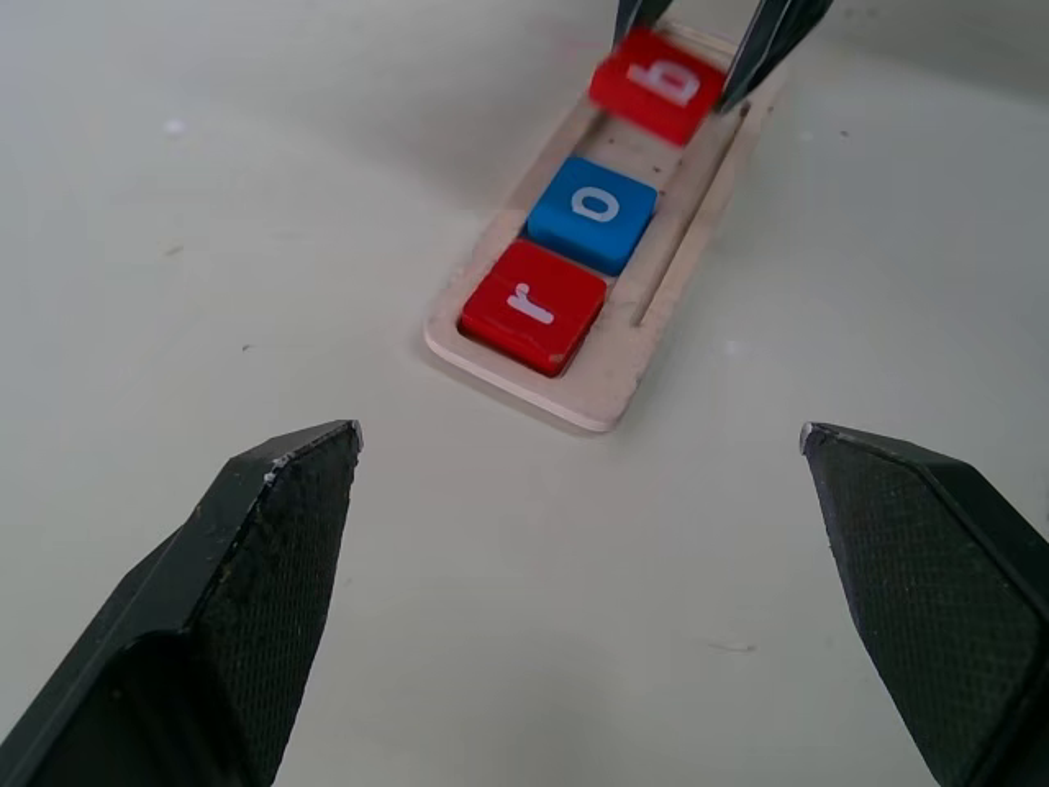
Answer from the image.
[request] What gripper opening do I need for the red tile located at (536, 302)? Answer in cm.
[reply] 3.1
[request] From the camera's point of view, which is nearer: the pale wooden tray or the red block located at (649, 82)?
[reply] red block
[request] How wide is the red block located at (649, 82) where the fingers would close on it? Answer in cm.
[reply] 3.1
